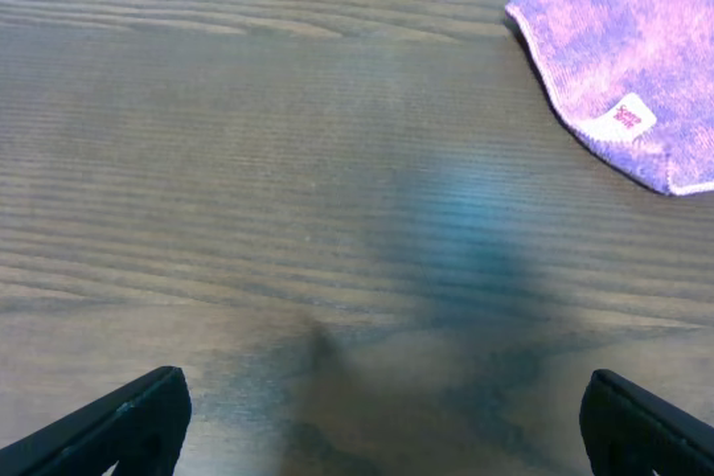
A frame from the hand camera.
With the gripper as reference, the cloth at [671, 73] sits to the right.
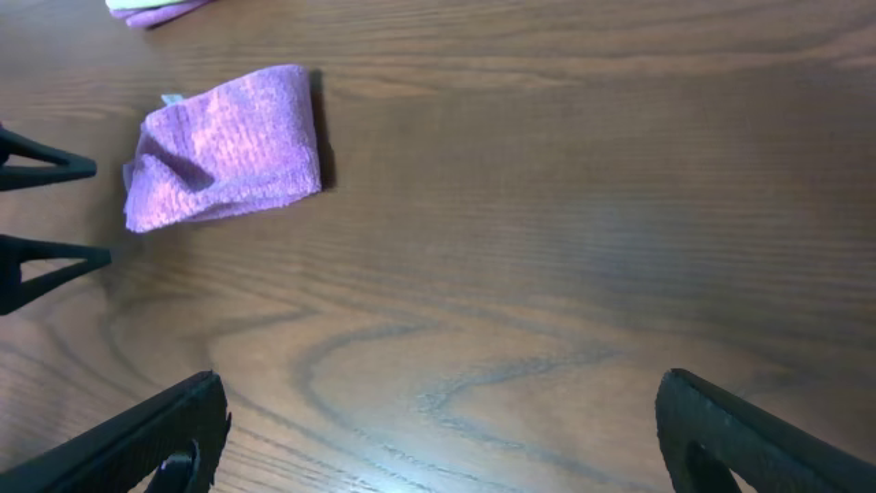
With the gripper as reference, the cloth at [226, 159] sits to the left.
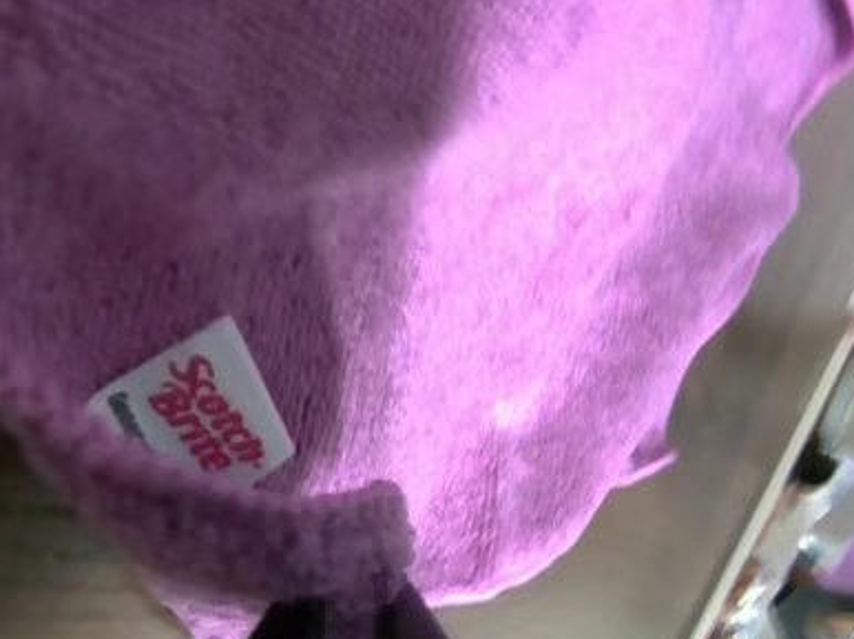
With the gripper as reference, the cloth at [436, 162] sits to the right.
